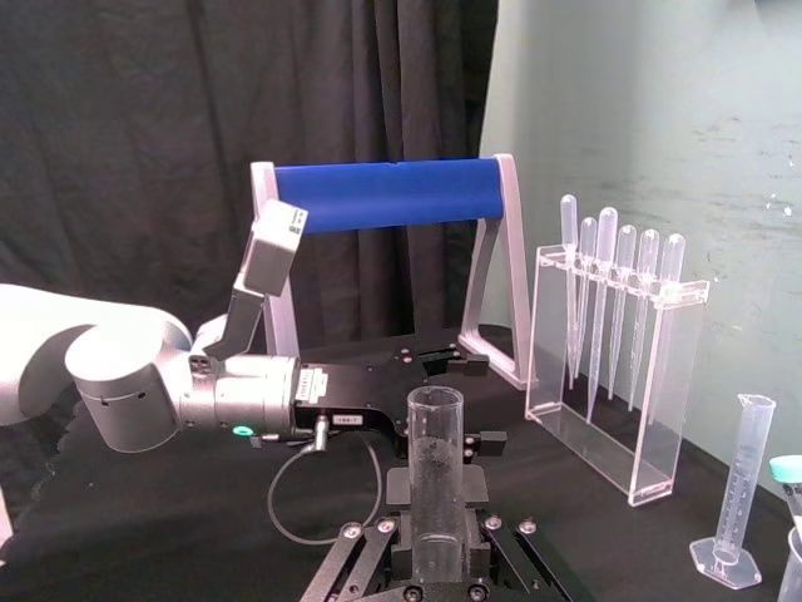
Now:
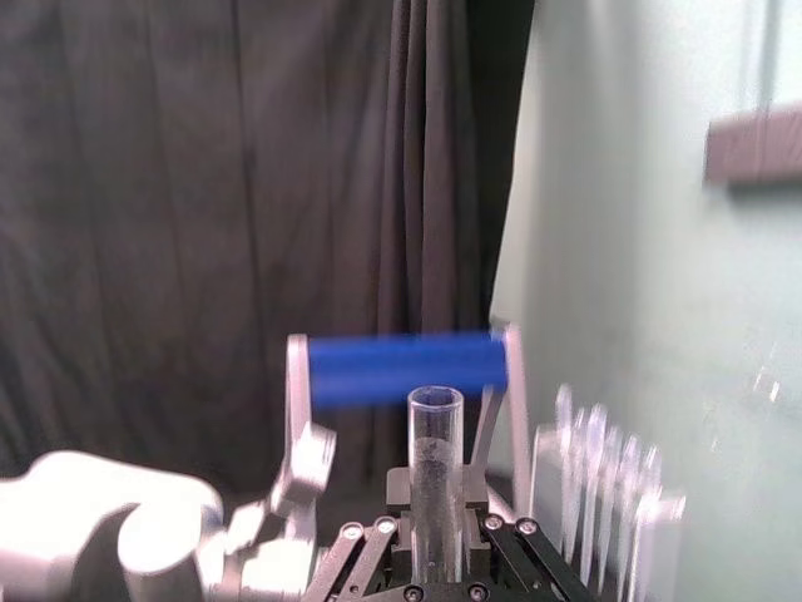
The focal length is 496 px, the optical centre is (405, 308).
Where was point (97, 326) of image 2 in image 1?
[58, 248]
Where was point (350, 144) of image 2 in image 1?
[317, 35]
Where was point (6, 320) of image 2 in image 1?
out of view
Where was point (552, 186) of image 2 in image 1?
[538, 77]
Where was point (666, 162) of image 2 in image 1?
[664, 30]
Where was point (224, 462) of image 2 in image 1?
hidden
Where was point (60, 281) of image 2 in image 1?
[11, 199]
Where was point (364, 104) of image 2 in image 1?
out of view
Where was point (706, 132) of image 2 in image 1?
out of view
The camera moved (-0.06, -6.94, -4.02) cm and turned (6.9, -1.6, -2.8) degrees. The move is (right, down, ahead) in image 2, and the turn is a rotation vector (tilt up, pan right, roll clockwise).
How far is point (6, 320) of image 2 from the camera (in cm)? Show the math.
In image 1: out of view, so can't triangulate
Estimated depth ≈ 95.4 cm
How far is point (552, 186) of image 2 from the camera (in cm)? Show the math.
In image 1: (538, 77)
Lens distortion: small
Without the rotation = (538, 77) rotated by (-6.9, 1.6, 2.8) degrees = (556, 151)
Parallax in y = 151 - 186 = -35 px
Pixels from centre = 151 - 308 = -157 px
Depth = (focal length * move down - pixels from centre * move ahead) / parallax = (496 * (-6.94) - (-157) * (-4.02)) / (-35) = (-3442.24 - 631.14) / (-35) = -4073.38 / (-35) = 116.4 cm
